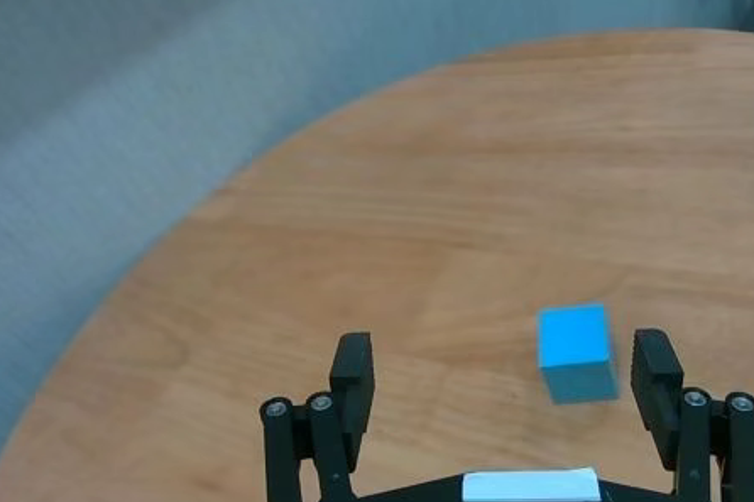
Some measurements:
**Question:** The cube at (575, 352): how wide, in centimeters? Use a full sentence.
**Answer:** The real-world width of the cube at (575, 352) is close to 3.2 cm.

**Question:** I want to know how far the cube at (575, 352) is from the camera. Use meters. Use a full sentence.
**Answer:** The cube at (575, 352) is at a depth of 0.283 m.

